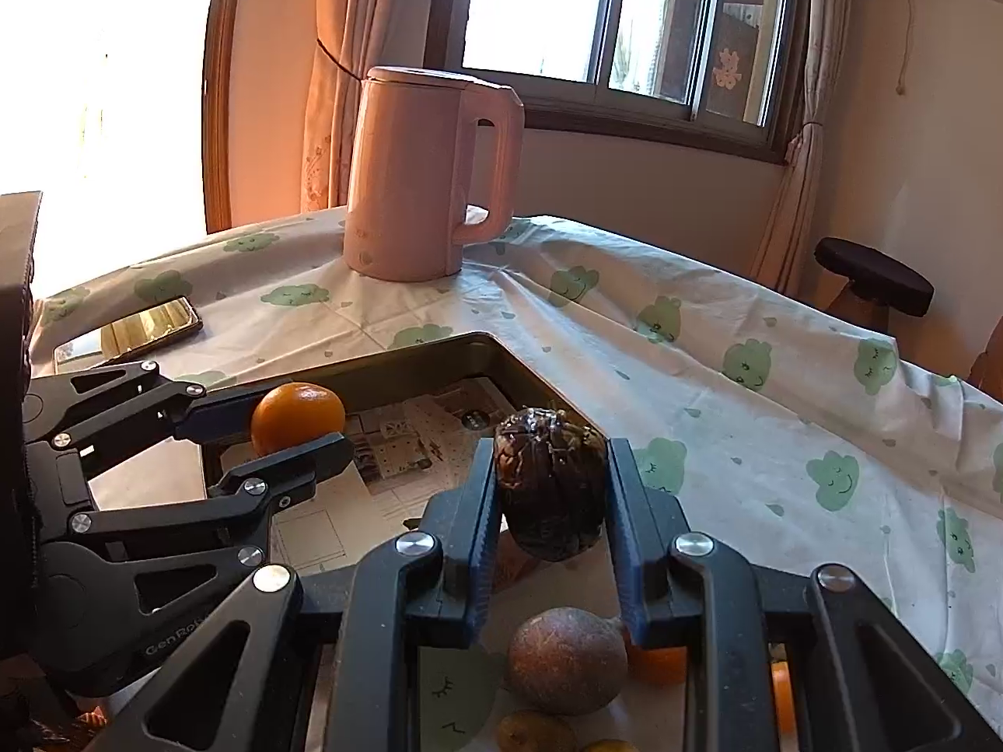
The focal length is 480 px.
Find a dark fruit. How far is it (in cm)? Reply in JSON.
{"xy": [550, 480], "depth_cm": 9.5}
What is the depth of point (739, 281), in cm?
44.5
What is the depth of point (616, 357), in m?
0.398
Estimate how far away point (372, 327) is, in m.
0.388
